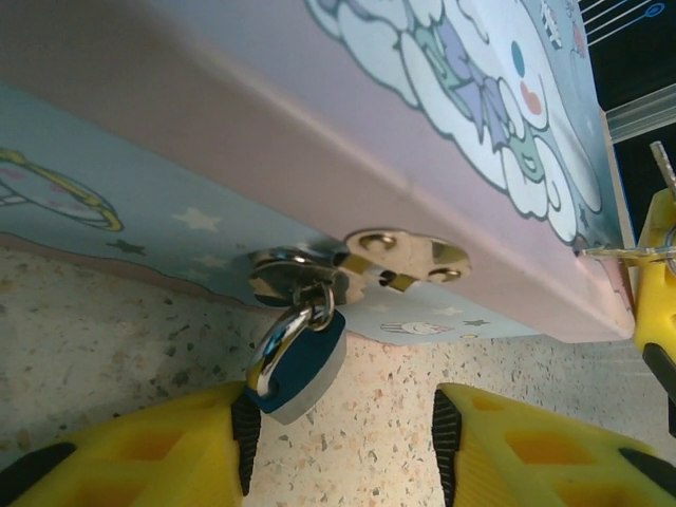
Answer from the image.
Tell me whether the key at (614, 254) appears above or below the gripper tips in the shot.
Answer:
above
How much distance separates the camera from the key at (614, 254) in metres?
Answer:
0.086
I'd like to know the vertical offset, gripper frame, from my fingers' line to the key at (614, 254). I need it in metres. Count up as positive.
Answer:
+0.034
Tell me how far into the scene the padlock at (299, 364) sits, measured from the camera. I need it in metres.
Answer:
0.078
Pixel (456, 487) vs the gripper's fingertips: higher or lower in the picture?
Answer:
lower
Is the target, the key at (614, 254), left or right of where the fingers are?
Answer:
right
